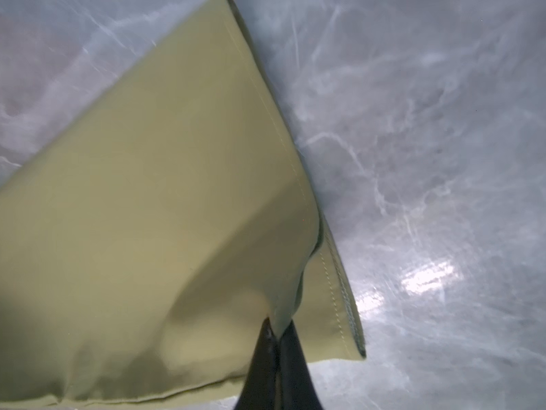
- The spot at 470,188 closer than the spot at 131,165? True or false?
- true
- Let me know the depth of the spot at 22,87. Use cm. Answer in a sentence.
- The camera is separated from the spot at 22,87 by 21.8 centimetres.
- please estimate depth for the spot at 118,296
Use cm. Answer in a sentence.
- The distance from the camera to the spot at 118,296 is 19.1 centimetres.
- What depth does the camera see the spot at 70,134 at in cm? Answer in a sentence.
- The estimated depth of the spot at 70,134 from the camera is 19.4 centimetres.
